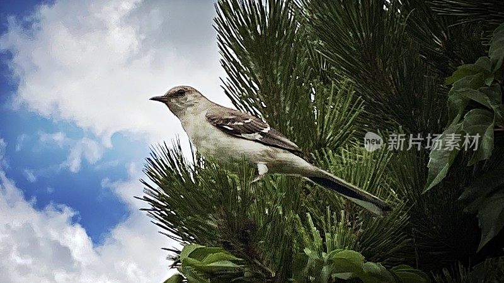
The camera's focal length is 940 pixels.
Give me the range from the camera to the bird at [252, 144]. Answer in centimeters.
That's 88.4 cm.
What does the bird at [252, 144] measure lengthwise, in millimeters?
I make the bird at [252, 144] about 248 mm.
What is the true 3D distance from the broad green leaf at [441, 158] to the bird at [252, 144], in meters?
roughly 0.184 m
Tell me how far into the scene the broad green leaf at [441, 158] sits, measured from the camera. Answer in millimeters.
793 mm, roughly.
